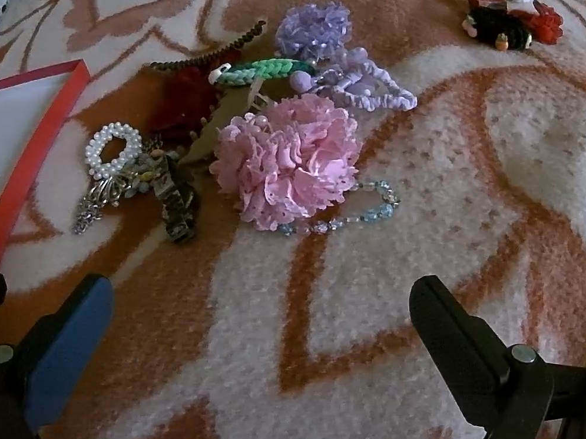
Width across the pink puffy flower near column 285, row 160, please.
About 8.3 cm across.
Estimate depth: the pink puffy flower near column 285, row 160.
19.3 cm from the camera.
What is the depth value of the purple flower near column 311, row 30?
Depth: 31.0 cm.
